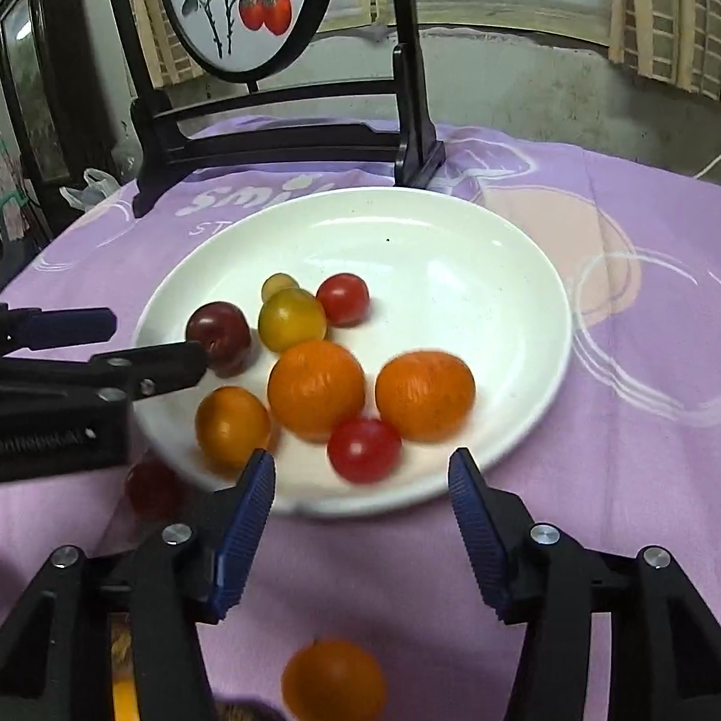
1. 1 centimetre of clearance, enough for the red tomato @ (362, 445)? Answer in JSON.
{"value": false}
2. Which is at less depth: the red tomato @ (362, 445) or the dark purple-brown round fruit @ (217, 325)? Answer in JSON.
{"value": "red tomato"}
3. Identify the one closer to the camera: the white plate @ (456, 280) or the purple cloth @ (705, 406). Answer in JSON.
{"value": "purple cloth"}
